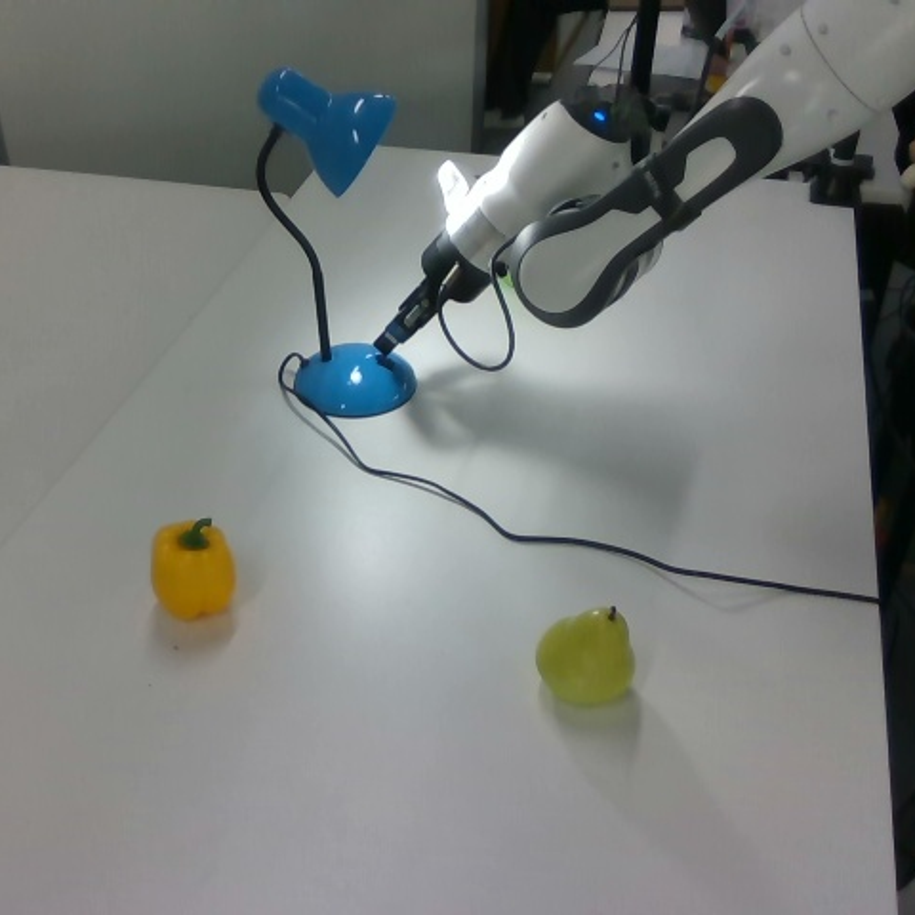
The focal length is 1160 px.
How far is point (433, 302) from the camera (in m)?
1.20
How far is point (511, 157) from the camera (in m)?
1.09
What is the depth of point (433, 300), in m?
1.20
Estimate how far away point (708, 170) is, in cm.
93.2
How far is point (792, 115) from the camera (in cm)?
91.1
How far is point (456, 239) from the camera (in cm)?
114.8
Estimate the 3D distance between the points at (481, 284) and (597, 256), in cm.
20.7
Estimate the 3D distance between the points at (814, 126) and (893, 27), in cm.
8.7
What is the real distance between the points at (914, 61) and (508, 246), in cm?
38.0
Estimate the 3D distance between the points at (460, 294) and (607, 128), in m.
0.22
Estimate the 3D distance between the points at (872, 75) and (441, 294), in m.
0.45
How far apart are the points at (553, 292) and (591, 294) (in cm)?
3.3
